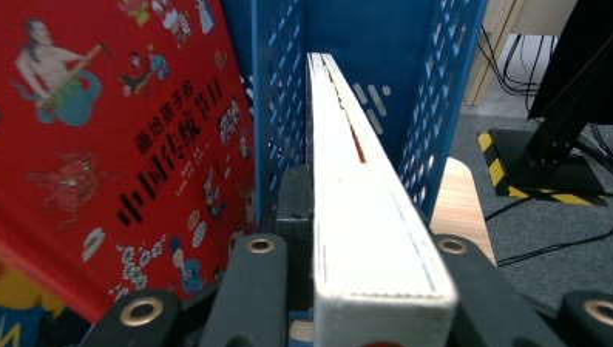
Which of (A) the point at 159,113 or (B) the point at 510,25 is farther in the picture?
(B) the point at 510,25

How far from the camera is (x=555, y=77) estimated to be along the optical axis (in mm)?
1022

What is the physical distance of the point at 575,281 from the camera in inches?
36.49

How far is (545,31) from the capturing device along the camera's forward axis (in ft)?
3.991

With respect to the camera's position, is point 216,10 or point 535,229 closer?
point 216,10

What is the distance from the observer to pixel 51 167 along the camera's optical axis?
0.352 ft

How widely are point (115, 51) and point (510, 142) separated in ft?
4.641

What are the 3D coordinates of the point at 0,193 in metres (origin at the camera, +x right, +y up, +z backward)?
(-0.086, -0.006, -0.093)

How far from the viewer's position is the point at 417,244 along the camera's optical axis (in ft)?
0.202

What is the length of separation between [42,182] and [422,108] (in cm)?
18.8

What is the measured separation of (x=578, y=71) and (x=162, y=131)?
4.022 ft

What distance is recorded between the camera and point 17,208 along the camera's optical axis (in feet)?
0.320

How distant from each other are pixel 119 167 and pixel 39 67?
46 millimetres

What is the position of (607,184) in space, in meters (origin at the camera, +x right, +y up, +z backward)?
(1.052, -0.038, -1.162)

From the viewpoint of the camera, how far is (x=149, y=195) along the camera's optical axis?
0.504 feet

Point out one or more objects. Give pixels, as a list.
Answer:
- blue mesh divider [278, 102]

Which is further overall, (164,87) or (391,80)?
(391,80)

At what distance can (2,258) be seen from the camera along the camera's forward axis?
0.336 ft
